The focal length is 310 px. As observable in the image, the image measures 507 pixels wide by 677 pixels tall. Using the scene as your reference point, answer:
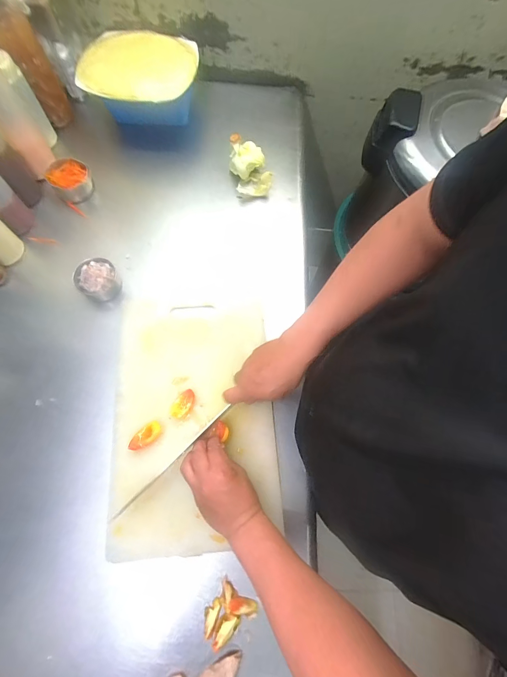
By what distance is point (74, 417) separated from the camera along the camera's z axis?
50.2 cm

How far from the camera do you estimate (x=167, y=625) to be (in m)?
0.418

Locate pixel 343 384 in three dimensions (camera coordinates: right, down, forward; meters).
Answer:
(0.101, 0.052, 0.350)

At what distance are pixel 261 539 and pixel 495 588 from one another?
0.256 metres

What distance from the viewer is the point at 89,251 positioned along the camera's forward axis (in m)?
0.589

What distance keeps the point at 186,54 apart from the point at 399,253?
616mm

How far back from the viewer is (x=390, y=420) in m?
0.256

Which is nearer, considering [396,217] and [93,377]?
[396,217]

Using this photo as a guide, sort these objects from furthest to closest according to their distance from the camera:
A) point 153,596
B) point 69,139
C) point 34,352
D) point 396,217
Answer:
point 69,139 > point 34,352 > point 153,596 > point 396,217

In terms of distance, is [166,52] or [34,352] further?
[166,52]

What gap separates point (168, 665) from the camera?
1.323 ft

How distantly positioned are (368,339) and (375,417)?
4.10 inches

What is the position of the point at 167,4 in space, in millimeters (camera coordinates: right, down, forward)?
(-164, -639, 601)

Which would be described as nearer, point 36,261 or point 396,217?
point 396,217

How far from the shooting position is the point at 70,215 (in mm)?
605

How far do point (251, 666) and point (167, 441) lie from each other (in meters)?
0.307

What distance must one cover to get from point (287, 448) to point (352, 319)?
23.8 centimetres

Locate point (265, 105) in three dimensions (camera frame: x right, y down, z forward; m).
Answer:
(0.030, -0.567, 0.765)

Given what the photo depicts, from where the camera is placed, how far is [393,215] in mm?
357

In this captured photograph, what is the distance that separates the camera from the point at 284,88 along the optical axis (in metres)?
0.737

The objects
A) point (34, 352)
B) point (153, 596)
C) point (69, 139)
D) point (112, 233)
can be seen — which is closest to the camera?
point (153, 596)

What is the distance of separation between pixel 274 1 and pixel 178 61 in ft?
0.668

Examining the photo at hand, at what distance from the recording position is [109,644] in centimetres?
41.0
